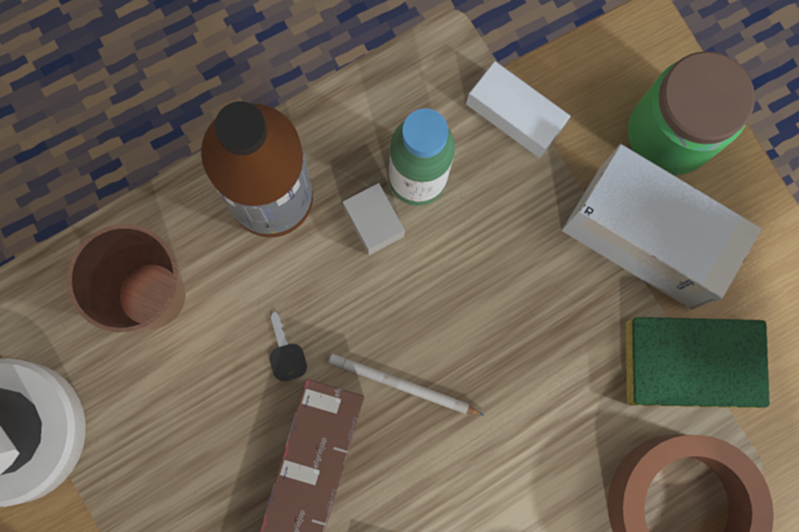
[INFO] closest to lens, point 705,130 or point 164,71: Point 705,130
[INFO] camera depth of the key @ 285,355: 758mm
[INFO] farthest of the box @ 517,109 and the bottle @ 258,168: The box
[INFO] sensor-to-jar @ 692,112 distance: 703mm
